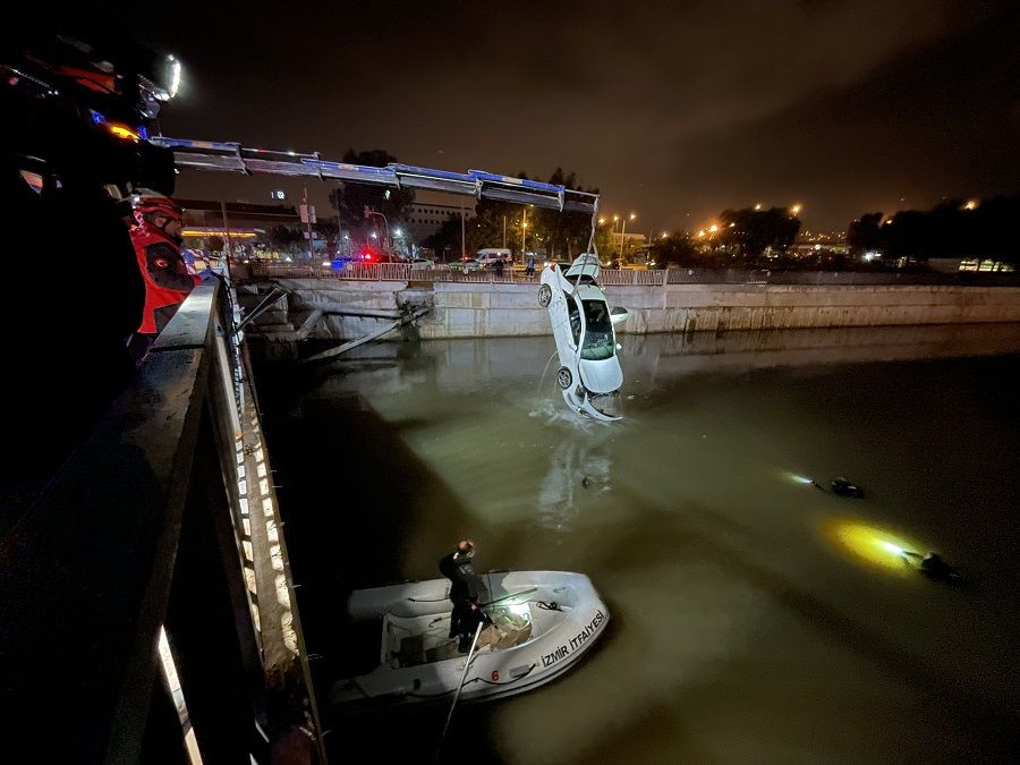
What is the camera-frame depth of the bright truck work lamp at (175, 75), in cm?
302.7
